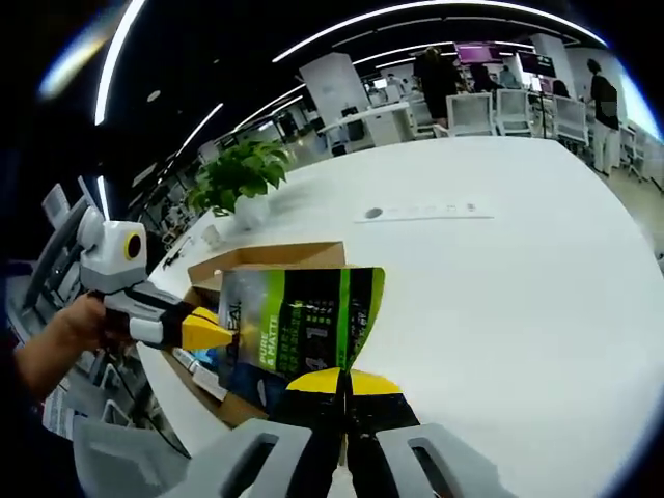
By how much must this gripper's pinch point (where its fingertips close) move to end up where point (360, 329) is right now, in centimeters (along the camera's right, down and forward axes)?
(-0.1, -2.1, -1.2)

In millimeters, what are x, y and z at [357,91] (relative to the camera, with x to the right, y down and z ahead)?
(383, -4310, 4167)

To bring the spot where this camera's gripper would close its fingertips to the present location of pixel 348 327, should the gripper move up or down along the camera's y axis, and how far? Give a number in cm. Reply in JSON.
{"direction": "up", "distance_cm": 2.1}

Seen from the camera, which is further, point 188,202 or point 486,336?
point 188,202

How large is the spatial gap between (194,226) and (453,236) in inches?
67.71

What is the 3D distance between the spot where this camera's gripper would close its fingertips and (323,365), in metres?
0.02

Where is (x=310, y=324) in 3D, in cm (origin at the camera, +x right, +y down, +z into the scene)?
(-1.9, 3.6, 13.2)

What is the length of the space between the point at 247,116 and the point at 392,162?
6.26 meters

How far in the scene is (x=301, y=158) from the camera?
448.3cm

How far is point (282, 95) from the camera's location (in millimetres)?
4509

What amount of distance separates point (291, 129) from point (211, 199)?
234.55 inches

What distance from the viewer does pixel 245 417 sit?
0.531 feet

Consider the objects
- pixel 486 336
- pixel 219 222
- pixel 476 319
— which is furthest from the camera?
pixel 219 222

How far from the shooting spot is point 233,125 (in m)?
4.76

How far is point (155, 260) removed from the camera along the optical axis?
79.03 inches

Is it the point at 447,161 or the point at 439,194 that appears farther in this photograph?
the point at 447,161

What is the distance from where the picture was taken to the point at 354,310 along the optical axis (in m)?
0.12

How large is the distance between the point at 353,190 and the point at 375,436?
0.63 meters

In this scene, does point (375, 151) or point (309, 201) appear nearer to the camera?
point (309, 201)

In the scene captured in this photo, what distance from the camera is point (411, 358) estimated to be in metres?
0.23

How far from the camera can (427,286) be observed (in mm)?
287

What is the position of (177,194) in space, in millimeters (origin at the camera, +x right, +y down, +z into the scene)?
(-4714, -2059, 4780)

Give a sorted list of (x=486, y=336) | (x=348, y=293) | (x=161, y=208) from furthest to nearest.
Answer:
(x=161, y=208) > (x=486, y=336) > (x=348, y=293)

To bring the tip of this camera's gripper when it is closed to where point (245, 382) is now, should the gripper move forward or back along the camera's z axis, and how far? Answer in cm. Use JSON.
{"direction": "forward", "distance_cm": 2.5}

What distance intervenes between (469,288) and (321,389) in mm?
249

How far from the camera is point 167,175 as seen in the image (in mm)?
4420

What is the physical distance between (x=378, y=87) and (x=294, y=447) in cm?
638.5
